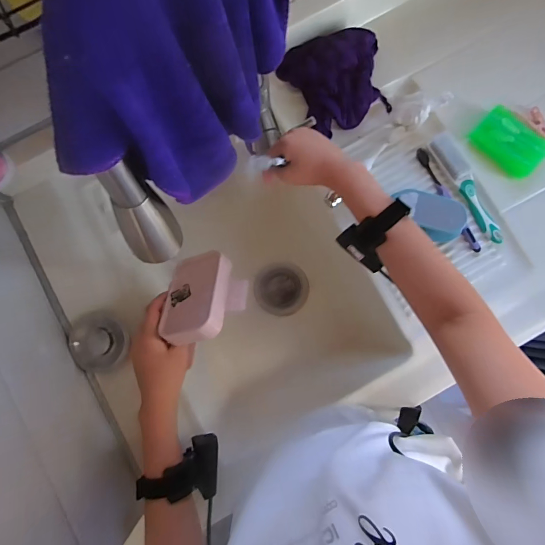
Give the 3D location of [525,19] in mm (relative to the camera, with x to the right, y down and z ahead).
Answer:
(416, -415, 584)

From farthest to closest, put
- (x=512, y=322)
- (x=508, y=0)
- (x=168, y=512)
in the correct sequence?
(x=508, y=0)
(x=512, y=322)
(x=168, y=512)

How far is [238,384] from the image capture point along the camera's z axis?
68.8 cm

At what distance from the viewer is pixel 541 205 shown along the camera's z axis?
0.545 m

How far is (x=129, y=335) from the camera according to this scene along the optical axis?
504 millimetres

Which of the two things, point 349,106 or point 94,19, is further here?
point 349,106

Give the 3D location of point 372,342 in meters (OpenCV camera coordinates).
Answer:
(0.185, 0.130, 0.658)

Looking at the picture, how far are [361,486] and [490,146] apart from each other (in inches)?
20.59

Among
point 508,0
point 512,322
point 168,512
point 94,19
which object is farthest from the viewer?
point 508,0

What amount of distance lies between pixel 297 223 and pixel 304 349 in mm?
252

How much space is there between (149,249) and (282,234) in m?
0.407

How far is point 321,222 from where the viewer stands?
0.680 m

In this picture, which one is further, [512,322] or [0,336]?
[512,322]

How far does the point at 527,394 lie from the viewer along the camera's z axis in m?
0.304

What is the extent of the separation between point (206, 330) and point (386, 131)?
42.0 cm

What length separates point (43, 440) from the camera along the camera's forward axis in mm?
375

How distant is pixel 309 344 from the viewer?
2.353 ft

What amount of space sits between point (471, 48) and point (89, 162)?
25.88 inches

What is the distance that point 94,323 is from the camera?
500mm

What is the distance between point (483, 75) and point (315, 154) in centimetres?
37.9

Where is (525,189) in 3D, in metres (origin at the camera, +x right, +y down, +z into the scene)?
(0.395, -0.130, 0.556)

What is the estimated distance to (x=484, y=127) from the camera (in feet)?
1.772
